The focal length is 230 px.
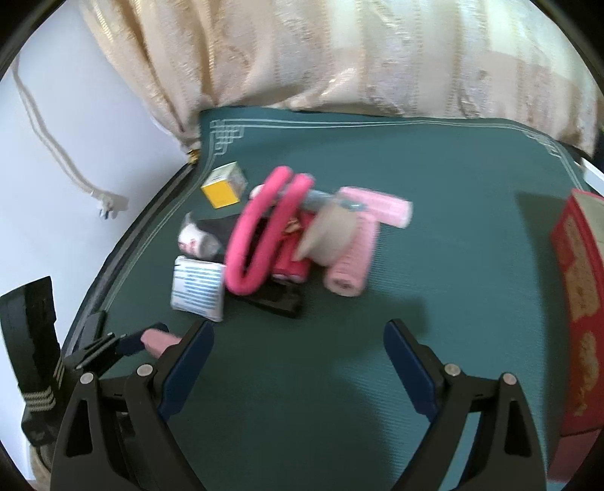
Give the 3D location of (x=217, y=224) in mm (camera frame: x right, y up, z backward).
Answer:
(-90, 37, -249)

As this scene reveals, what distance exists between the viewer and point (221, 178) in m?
0.302

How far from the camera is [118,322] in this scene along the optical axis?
0.854ft

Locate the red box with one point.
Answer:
(577, 286)

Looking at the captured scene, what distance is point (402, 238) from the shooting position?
195 mm

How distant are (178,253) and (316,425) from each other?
27.9cm

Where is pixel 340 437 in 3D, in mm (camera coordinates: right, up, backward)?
(28, -115, -114)

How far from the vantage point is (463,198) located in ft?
0.641

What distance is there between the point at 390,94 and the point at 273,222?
32.4cm

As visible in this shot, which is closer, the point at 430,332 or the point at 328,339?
the point at 430,332

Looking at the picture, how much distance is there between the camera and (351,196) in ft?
0.703

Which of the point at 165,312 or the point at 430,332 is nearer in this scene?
the point at 430,332

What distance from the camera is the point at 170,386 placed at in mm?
63

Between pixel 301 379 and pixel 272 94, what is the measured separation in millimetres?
470

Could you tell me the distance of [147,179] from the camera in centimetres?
50.5

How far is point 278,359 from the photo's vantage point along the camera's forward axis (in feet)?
0.540

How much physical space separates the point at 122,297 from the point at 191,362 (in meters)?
0.319
